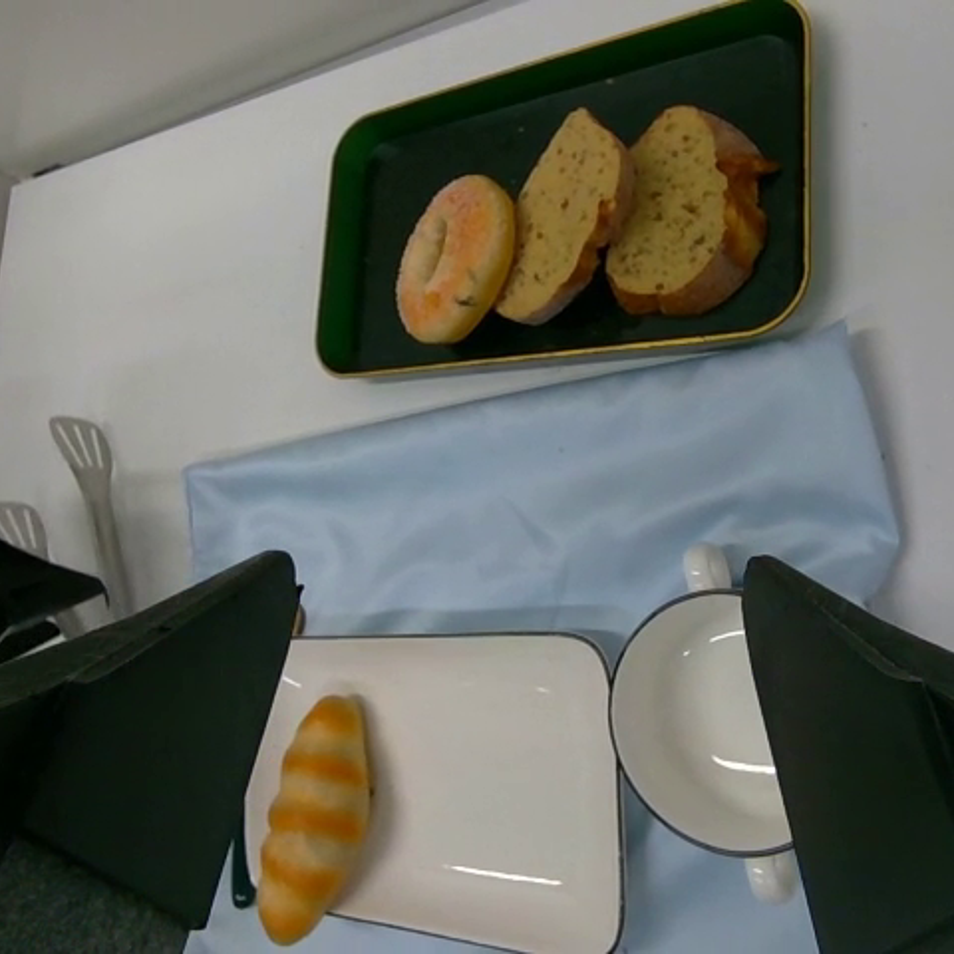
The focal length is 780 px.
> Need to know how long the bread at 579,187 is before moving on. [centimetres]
Looks like 10.8 centimetres.
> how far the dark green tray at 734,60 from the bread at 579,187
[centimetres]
Straight line: 11.8 centimetres.
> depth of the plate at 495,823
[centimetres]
About 40.6 centimetres from the camera.
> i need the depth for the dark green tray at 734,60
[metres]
The dark green tray at 734,60 sits about 0.417 metres away.
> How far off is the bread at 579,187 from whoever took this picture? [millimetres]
Approximately 393 millimetres.
